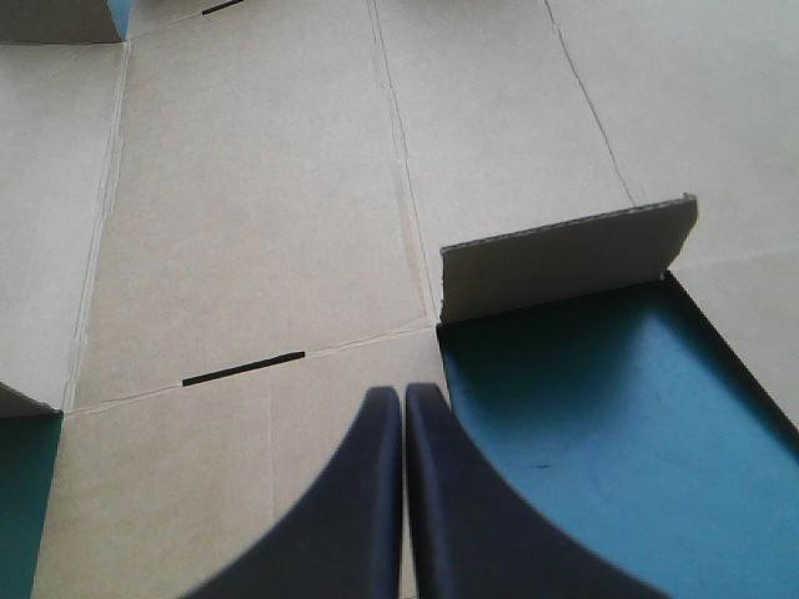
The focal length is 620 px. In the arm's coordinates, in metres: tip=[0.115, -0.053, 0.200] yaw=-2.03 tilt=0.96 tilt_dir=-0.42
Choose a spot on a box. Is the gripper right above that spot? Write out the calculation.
Box: pixel (250, 224)
Where the gripper would land: (427, 555)
Error right in the picture ~ -0.086 m
Error up in the picture ~ 0.167 m
Picture right, in the arm's axes = (cos(yaw), sin(yaw)) = (cos(-2.03), sin(-2.03)) = (-0.443, -0.896)
Picture up, in the arm's axes = (-sin(yaw), cos(yaw)) = (0.896, -0.443)
Move = error right * picture right + error up * picture up = -0.086 * (-0.443, -0.896) + 0.167 * (0.896, -0.443) = (0.188, 0.003) m
New position = tip + move = (0.115, -0.053) + (0.188, 0.003) = (0.303, -0.050) m
Length of the move = sqrt(0.188**2 + 0.003**2) = 0.188 m
Lined up (within 0.02 m)? 0.188 >= 0.02, so no
